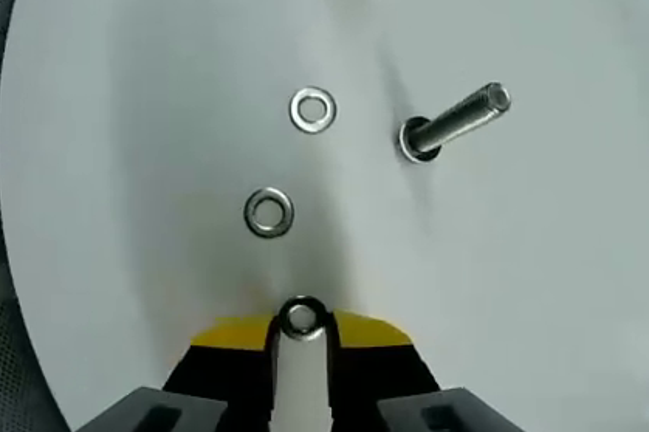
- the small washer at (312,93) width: 1.8 cm
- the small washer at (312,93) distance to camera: 13.0 cm
